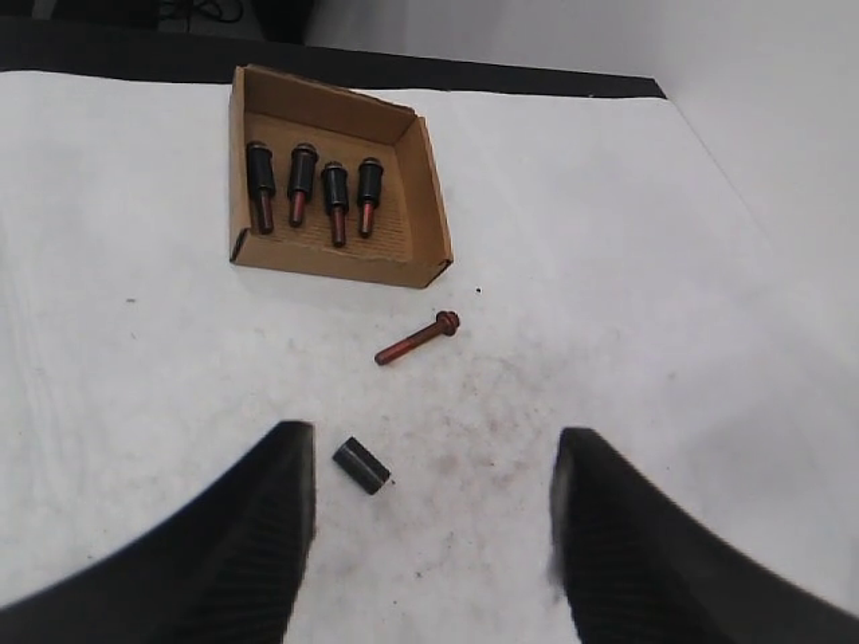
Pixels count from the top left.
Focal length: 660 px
**Question:** If the robot picked up the cardboard box seen at <282, 110>, would it need to carry it left or right to reach the copper bolt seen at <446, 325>?
**Answer:** Right.

**Question:** Starting from the cardboard box seen at <282, 110>, which way in the image do you go to reach the copper bolt: up or down?
**Answer:** Down.

**Question:** Is the cardboard box seen at <282, 110> thinner than 37cm across? Yes or no?
**Answer:** Yes.

